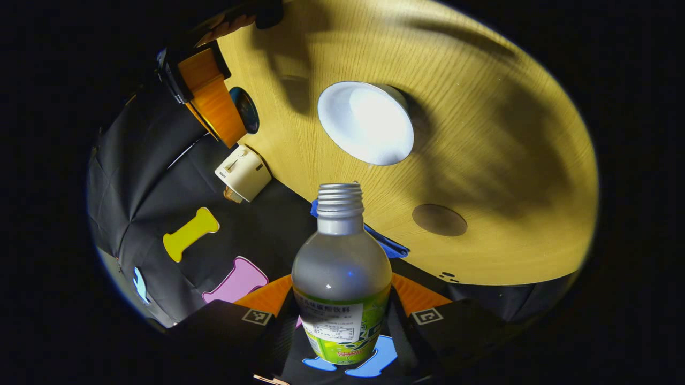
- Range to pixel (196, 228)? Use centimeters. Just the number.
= 40
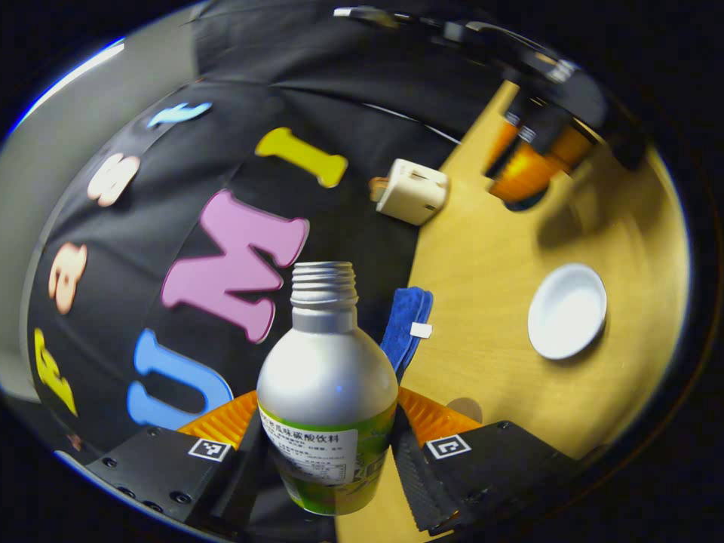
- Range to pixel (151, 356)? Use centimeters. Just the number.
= 30
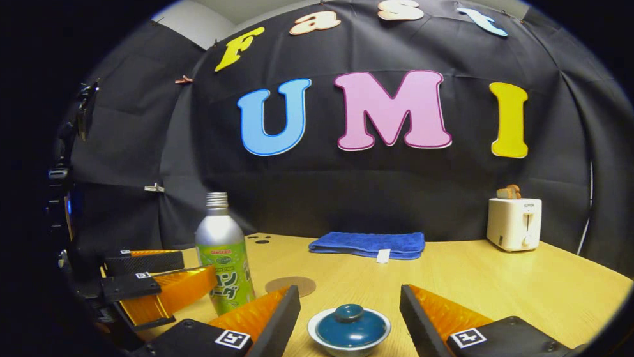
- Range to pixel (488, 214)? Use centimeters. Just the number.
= 53
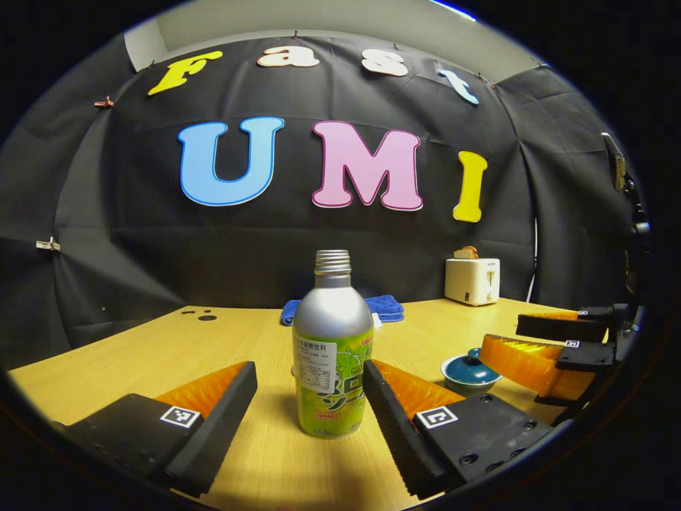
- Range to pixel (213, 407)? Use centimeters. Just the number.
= 7
